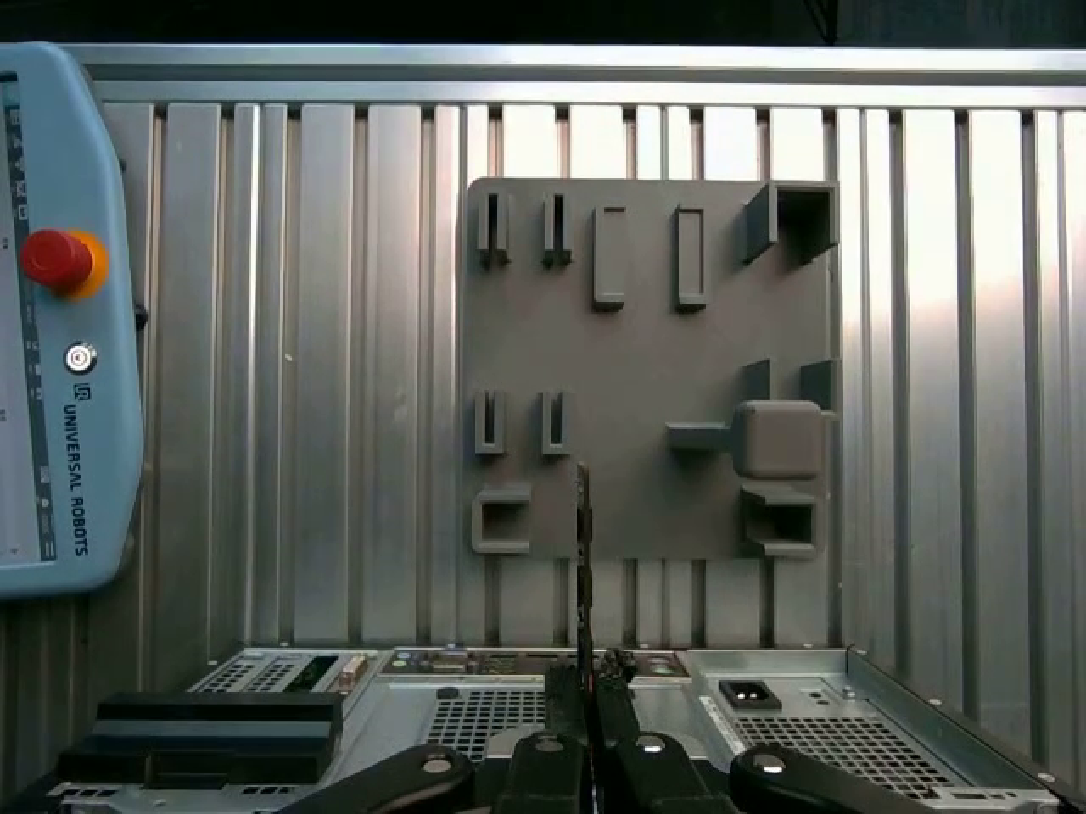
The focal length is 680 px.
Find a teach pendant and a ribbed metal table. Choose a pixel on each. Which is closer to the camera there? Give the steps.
Teach pendant: at (70, 324), depth ≈ 34.7 cm
Ribbed metal table: at (307, 372), depth ≈ 38.7 cm
Depths: 34.7 < 38.7
Closer to the camera: teach pendant
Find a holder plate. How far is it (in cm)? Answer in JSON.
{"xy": [643, 372], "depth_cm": 38.2}
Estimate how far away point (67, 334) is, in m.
0.35
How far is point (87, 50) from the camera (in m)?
0.39
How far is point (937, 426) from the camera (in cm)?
38.9
